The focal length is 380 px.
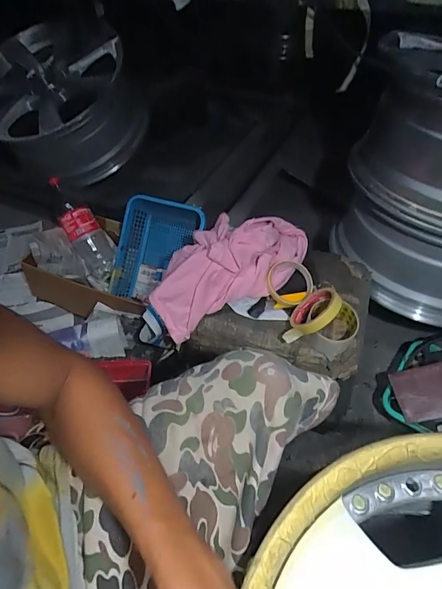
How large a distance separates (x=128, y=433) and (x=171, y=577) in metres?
0.11

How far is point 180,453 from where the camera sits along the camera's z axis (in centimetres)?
38.1

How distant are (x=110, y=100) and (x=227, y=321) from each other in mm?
770

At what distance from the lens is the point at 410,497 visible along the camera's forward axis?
413mm

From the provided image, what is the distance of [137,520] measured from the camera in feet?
0.96

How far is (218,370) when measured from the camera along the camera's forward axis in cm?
41.5

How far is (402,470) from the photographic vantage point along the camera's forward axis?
42.2 cm

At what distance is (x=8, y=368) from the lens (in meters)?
0.28

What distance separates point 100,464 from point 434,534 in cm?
45.2

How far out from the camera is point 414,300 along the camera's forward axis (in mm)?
796

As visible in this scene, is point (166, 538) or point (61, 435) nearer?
point (166, 538)

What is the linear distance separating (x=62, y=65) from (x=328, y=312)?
1.00m

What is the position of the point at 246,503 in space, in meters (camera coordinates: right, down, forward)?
(0.025, 0.204, 0.367)

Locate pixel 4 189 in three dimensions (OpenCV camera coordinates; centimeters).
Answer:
(-77.4, -37.5, 134.5)

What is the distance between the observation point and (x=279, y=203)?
1.41 meters

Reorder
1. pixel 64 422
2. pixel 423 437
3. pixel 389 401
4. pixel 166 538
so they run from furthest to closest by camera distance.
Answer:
1. pixel 389 401
2. pixel 423 437
3. pixel 64 422
4. pixel 166 538

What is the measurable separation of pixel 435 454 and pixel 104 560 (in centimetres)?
36.0

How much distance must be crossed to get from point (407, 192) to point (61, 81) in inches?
37.67

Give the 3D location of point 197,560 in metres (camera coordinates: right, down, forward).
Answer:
(-0.018, 0.198, 0.281)

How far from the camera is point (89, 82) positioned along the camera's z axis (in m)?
1.03

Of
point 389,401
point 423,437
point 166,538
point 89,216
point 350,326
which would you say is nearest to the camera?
point 166,538

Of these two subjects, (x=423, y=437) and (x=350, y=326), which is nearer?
(x=423, y=437)

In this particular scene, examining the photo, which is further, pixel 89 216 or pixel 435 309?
pixel 89 216
